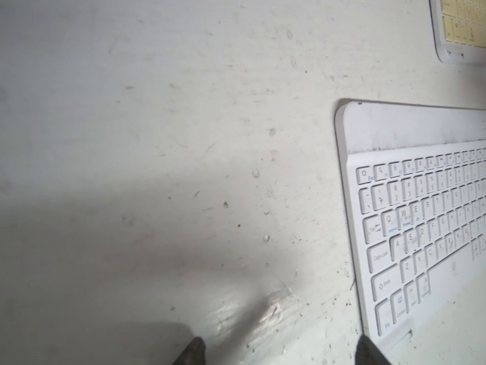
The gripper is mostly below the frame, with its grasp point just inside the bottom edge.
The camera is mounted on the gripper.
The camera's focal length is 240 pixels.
to point at the pale yellow keypad how must the gripper move in left right and up down
Reply in plain English. Answer: 21 cm to the right and 14 cm up in the gripper's frame.
Does the TCP fall short of the pale yellow keypad after 50 cm along its heading? Write 1 for yes and 0 for no. Answer: 0
